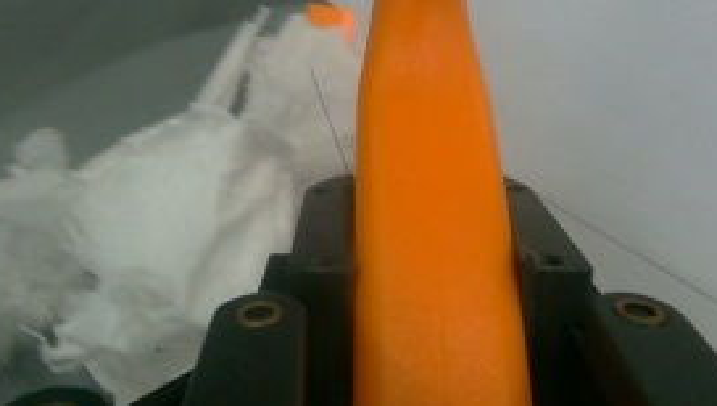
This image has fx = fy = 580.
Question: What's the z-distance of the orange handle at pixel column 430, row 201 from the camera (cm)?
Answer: Approximately 8.5 centimetres

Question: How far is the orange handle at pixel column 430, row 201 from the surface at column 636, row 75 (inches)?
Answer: Approximately 5.0 inches

